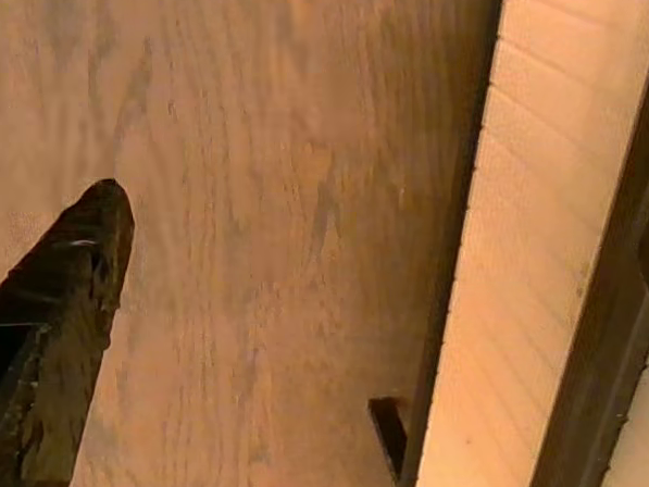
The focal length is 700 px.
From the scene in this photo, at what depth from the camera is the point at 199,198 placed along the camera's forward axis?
46.6 cm

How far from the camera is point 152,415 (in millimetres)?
542

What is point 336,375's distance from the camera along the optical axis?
561 millimetres

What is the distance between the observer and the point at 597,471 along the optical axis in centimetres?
23.6

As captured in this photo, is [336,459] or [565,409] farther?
[336,459]

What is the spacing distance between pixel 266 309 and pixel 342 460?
0.175 meters

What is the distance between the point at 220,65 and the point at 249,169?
2.77 inches

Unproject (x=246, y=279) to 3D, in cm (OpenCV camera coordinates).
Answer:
(-5.6, 2.6, 50.3)

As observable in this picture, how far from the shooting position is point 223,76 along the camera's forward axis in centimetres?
43.3

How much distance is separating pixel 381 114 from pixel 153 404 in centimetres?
27.8

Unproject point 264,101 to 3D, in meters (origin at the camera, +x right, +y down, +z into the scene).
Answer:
(-0.038, -0.090, 0.446)

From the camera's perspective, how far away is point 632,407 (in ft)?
0.732

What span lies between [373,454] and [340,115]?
30.8 cm

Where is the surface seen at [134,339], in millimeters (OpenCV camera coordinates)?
(-138, 70, 506)

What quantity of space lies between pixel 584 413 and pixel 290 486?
1.374ft

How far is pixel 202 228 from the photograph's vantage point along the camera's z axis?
0.477 meters

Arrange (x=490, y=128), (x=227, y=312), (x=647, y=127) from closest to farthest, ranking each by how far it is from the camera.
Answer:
(x=647, y=127) < (x=490, y=128) < (x=227, y=312)

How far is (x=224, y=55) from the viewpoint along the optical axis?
42.8 centimetres

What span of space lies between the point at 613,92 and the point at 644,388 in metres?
0.100

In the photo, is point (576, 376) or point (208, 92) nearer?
point (576, 376)

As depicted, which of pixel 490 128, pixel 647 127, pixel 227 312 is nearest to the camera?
pixel 647 127

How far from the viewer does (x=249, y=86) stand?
44.0 cm

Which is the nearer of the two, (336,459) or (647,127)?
(647,127)
